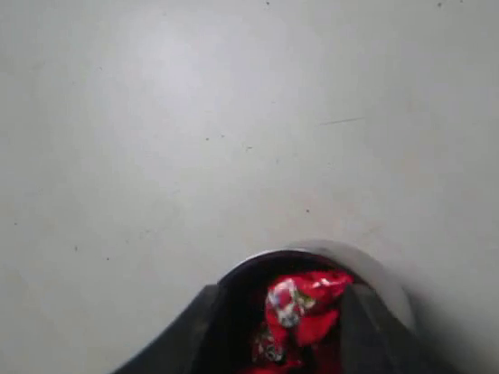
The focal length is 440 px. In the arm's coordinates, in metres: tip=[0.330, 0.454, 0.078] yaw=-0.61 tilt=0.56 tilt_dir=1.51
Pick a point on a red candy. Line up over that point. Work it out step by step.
Red candy: pixel (303, 303)
Where the gripper would land: (304, 307)
Error right in the image: about -0.001 m
Error up in the image: about 0.001 m
Image right, in the arm's axes = (cos(yaw), sin(yaw)) = (cos(-0.61), sin(-0.61)) = (0.820, -0.573)
Image up, in the arm's axes = (-sin(yaw), cos(yaw)) = (0.573, 0.820)
Move = error right * image right + error up * image up = -0.001 * (0.820, -0.573) + 0.001 * (0.573, 0.820) = (0.000, 0.001) m
New position = tip + move = (0.330, 0.454) + (0.000, 0.001) = (0.330, 0.455) m
Distance to move = sqrt(0.000^2 + 0.001^2) = 0.001 m
Lined up before moving (within 0.02 m)? 0.001 < 0.02, so yes
